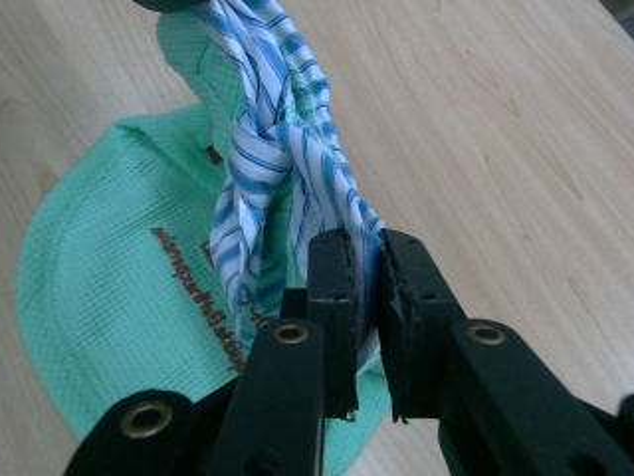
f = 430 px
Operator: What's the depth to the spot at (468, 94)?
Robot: 29.3 centimetres
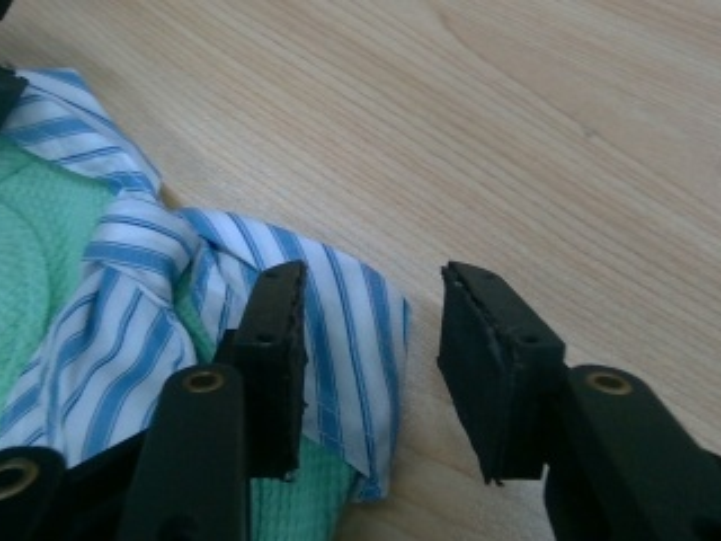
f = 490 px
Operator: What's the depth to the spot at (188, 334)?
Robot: 9.3 centimetres
